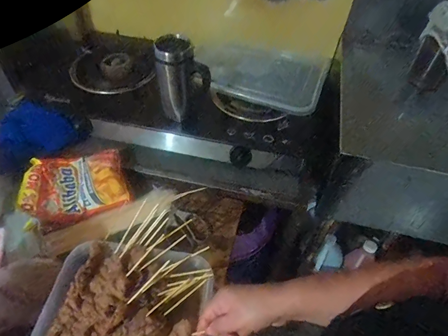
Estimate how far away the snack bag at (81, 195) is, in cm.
71.8
